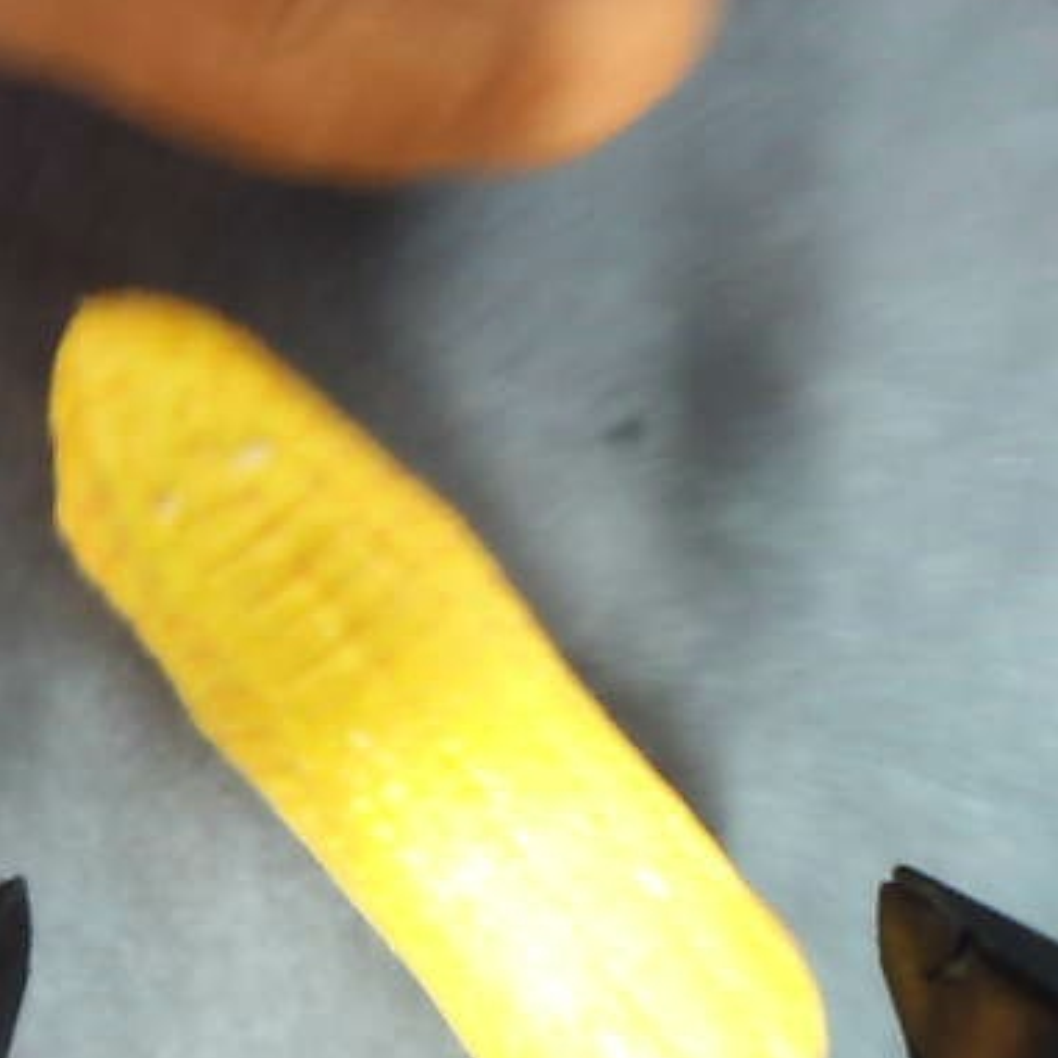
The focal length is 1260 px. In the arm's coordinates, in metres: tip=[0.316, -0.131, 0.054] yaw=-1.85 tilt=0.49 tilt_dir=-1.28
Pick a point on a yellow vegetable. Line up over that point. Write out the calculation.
Yellow vegetable: pixel (323, 609)
Where the gripper would land: (423, 890)
Offset right in the image ≈ -0.011 m
Offset up in the image ≈ 0.032 m
Image right, in the arm's axes = (cos(yaw), sin(yaw)) = (cos(-1.85), sin(-1.85)) = (-0.276, -0.961)
Image up, in the arm's axes = (-sin(yaw), cos(yaw)) = (0.961, -0.276)
Move = offset right * image right + offset up * image up = -0.011 * (-0.276, -0.961) + 0.032 * (0.961, -0.276) = (0.034, 0.002) m
Target = tip + move = (0.316, -0.131) + (0.034, 0.002) = (0.350, -0.129) m
Length of the move = sqrt(0.034^2 + 0.002^2) = 0.034 m
Lined up before moving (within 0.02 m)? 0.034 >= 0.02, so no
